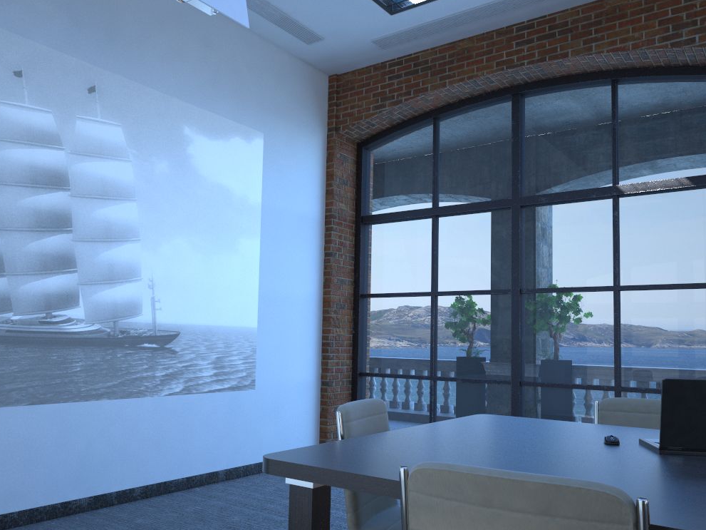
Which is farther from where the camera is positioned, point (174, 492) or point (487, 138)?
point (487, 138)

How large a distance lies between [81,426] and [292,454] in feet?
8.98

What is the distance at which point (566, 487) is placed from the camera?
1.29 meters

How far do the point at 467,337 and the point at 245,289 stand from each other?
2152mm

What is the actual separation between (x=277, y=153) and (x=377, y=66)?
1.40 meters

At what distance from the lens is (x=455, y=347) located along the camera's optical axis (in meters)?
6.09

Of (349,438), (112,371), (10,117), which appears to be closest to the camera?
(349,438)

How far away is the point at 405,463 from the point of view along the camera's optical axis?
2.02 meters

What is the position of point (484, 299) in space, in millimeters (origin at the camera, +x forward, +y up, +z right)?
(5976, -325, 1243)

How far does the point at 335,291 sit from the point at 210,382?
1.79 meters

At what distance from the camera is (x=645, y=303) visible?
5.14 m

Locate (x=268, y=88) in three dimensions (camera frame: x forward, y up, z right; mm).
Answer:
(6014, 1658, -797)

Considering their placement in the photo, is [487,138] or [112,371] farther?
[487,138]

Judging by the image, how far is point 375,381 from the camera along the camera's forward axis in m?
6.59

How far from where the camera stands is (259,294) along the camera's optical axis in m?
5.76

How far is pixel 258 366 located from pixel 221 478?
1.01 m

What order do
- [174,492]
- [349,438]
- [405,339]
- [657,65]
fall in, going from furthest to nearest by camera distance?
[405,339] > [657,65] > [174,492] > [349,438]

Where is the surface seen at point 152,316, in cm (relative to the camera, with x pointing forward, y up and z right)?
(481, -39, -153)

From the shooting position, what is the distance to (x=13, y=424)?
3921 millimetres

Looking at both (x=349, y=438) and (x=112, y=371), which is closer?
(x=349, y=438)

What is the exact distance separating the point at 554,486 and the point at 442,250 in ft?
16.6

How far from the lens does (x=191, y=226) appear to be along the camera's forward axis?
5.17 metres

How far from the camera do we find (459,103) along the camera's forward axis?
6.28m
